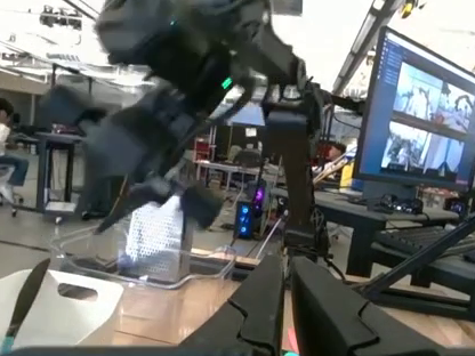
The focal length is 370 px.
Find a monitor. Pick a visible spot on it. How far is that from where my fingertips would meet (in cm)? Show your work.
Where the fingertips would meet: pixel (288, 271), depth: about 11.0 cm
Monitor: pixel (427, 100), depth: about 103.1 cm
Ahead = object depth - fingertip depth = 103.1 - 11.0 = 92.1 cm
Right of the fingertips: about 47.5 cm
Down from the fingertips: about -31.5 cm
Total distance = sqrt(ahead^2 + right^2 + down^2) = sqrt(92.1^2 + 47.5^2 + (-31.5)^2) = 108.3 cm
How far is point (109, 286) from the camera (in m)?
0.46
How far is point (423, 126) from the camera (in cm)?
104.1
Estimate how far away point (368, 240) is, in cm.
89.2
